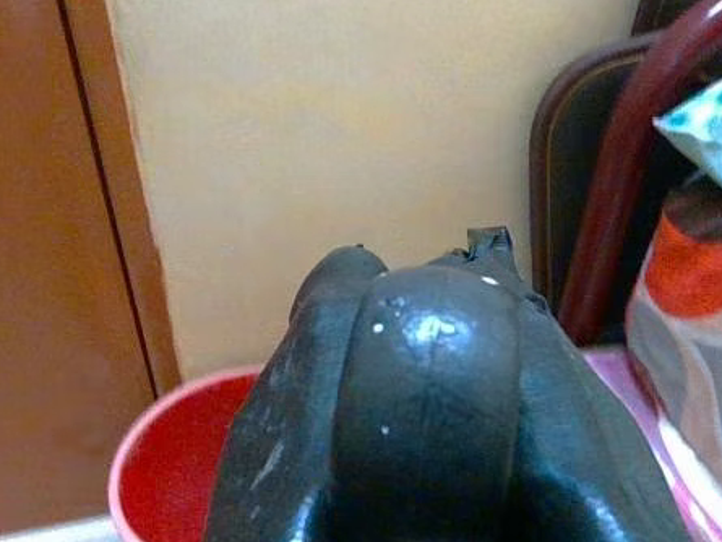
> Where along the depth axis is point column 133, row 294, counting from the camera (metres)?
Along the camera's viewing axis, point column 133, row 294 is 0.747 metres out.
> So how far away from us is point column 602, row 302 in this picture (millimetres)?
From where the picture was taken, point column 602, row 302 is about 700 millimetres away.
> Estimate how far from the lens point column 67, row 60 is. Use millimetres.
The estimated depth of point column 67, row 60 from the camera is 589 millimetres.
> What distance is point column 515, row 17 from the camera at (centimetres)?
Along the camera's viewing axis, point column 515, row 17 is 63.6 centimetres out.
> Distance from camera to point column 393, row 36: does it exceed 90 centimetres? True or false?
False
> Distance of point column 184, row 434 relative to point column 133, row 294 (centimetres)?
Measured in 3D, the distance from point column 133, row 294 to point column 184, row 434 is 17.2 centimetres.
